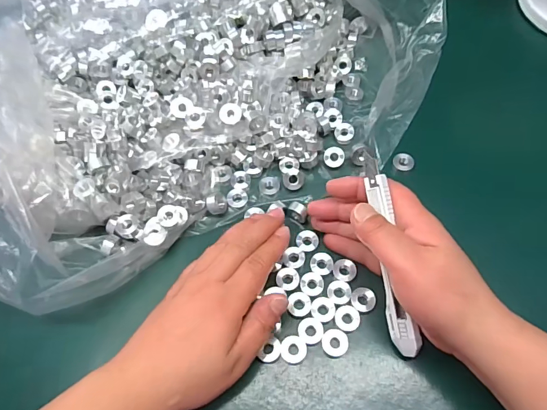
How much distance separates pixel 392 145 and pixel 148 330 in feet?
0.807

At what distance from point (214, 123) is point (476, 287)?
0.804 ft

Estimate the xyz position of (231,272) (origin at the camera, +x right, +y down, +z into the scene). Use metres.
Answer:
(-0.028, 0.046, 0.270)

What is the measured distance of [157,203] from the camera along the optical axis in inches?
13.06

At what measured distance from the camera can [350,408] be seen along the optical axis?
271 millimetres

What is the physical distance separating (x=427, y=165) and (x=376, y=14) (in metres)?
0.434

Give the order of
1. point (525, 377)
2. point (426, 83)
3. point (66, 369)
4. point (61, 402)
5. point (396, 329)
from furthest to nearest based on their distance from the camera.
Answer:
1. point (426, 83)
2. point (66, 369)
3. point (396, 329)
4. point (61, 402)
5. point (525, 377)

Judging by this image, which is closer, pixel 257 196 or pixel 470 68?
pixel 257 196

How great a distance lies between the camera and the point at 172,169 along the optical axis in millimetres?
342

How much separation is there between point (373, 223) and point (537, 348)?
0.366 ft

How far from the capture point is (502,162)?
68.3 centimetres

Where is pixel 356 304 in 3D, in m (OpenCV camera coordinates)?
(0.061, 0.073, 0.297)

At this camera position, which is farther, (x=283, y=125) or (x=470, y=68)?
(x=470, y=68)

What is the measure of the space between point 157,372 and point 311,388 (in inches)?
4.16

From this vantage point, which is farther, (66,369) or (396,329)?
(66,369)

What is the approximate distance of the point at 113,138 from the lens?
344mm

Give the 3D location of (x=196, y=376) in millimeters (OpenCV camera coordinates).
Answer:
(-46, 103, 243)

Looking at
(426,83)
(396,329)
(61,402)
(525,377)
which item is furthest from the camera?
(426,83)

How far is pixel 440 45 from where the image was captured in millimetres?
376

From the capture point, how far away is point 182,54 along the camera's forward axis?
37.0 centimetres

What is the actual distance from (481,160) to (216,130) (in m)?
0.545

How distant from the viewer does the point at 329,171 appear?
14.10 inches

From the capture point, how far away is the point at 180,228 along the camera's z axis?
0.328m
